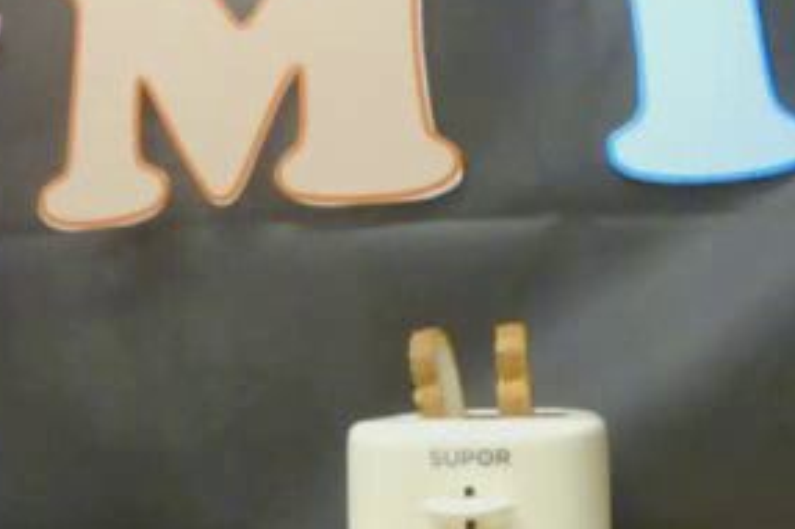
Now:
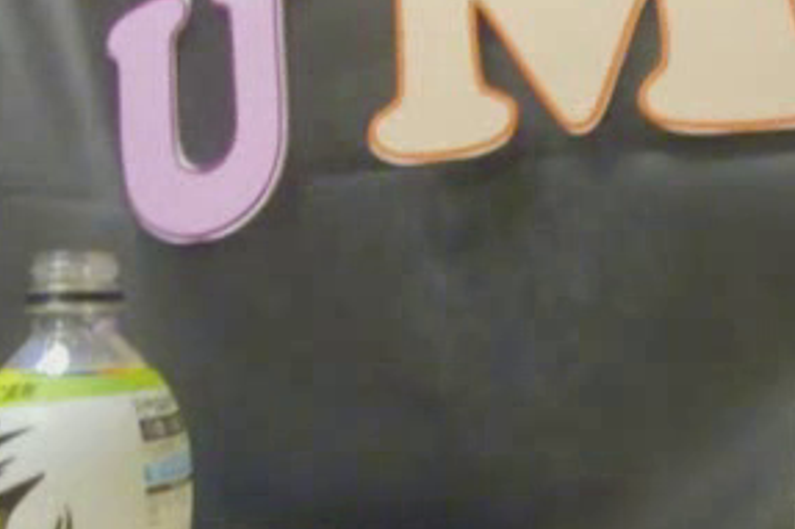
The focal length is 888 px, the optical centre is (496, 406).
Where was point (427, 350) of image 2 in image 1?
[83, 399]
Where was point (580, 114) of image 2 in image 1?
[223, 188]
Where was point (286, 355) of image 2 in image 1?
out of view
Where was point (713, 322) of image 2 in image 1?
[329, 373]
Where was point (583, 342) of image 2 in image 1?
[216, 392]
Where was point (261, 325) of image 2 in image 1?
out of view
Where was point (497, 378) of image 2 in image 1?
[143, 424]
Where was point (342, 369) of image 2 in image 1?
[10, 417]
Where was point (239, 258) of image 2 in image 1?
out of view
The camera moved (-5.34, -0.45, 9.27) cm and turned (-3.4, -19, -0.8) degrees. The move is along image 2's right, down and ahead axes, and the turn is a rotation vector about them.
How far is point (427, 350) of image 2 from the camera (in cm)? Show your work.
Same point in image 1: (83, 399)
Lens distortion: too large to triangulate
Depth ≈ 73.7 cm
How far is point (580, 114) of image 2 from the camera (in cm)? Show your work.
Same point in image 1: (223, 188)
Lens distortion: too large to triangulate
Depth ≈ 65.9 cm
